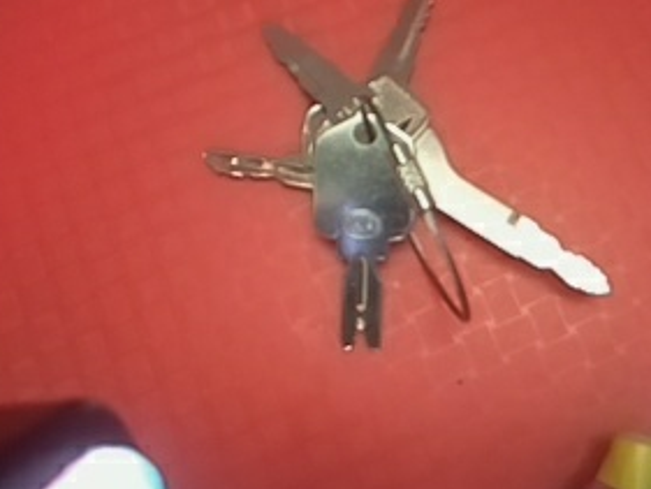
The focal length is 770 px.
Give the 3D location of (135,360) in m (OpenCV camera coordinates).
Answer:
(-0.042, 0.026, 0.179)

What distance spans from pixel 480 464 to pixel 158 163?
100 mm

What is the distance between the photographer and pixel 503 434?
0.17 metres

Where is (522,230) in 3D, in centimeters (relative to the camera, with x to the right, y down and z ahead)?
(4.4, -0.3, 17.1)

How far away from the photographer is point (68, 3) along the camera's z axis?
197 mm

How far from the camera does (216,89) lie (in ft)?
0.62

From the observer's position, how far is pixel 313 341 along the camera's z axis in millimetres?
174

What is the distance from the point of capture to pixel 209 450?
17.3 cm

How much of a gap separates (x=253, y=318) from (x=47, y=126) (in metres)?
0.07

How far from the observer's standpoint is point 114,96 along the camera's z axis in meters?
0.19

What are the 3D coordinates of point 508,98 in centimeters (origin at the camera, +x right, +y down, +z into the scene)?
(4.3, -3.5, 17.8)

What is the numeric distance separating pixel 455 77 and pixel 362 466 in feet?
0.30

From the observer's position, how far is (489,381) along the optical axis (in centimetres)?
16.8

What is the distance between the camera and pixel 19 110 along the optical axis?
193 millimetres

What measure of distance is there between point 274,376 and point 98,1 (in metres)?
0.10

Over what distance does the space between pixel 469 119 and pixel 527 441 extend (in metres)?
0.07

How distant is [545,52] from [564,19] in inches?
0.40

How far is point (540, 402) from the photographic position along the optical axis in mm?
165
